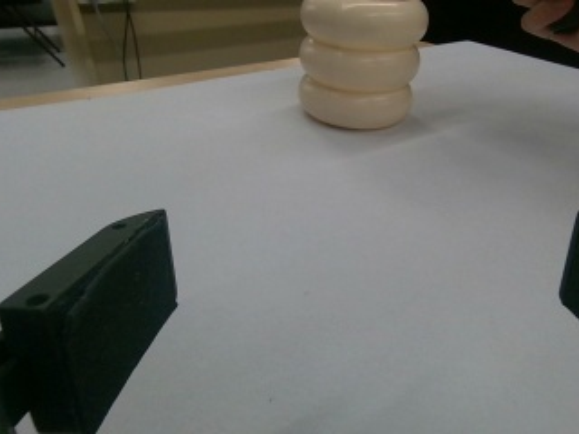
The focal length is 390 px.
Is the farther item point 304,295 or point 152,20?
point 152,20

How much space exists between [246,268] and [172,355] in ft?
0.178

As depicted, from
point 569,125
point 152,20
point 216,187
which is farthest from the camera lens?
point 152,20

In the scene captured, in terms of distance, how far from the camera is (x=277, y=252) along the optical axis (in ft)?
0.682

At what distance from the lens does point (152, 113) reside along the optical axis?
359 mm

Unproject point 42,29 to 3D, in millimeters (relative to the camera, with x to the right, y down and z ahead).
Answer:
(-1822, -1390, 3076)

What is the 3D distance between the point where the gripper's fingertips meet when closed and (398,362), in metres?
0.075

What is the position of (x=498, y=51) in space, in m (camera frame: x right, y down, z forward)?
(0.318, -0.252, 0.568)

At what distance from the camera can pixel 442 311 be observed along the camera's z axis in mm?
174

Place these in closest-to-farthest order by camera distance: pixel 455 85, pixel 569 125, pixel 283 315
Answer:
1. pixel 283 315
2. pixel 569 125
3. pixel 455 85

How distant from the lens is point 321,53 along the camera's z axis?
307mm

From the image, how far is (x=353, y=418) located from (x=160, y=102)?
1.100 feet

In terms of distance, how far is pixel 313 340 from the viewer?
0.536ft

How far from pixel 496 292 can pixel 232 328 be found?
0.126m

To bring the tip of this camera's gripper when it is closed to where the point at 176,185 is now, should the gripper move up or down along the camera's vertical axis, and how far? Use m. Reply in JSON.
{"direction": "up", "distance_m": 0.022}

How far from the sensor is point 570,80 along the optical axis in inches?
18.29

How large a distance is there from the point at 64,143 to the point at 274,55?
1.493m

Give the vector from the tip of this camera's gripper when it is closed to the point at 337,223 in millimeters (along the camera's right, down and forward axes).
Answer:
(8, 2, 118)

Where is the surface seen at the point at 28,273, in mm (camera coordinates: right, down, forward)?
(-122, 27, 195)

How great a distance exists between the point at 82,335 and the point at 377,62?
286 millimetres

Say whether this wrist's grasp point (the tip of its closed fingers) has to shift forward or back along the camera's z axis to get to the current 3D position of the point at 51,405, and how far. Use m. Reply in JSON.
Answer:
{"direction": "back", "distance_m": 0.047}

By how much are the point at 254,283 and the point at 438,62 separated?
0.467m

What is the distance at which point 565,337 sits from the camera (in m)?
0.162

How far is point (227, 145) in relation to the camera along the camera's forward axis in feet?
1.012

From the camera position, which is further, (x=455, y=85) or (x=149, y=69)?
(x=149, y=69)

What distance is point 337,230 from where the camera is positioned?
223mm

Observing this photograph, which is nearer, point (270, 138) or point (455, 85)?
point (270, 138)
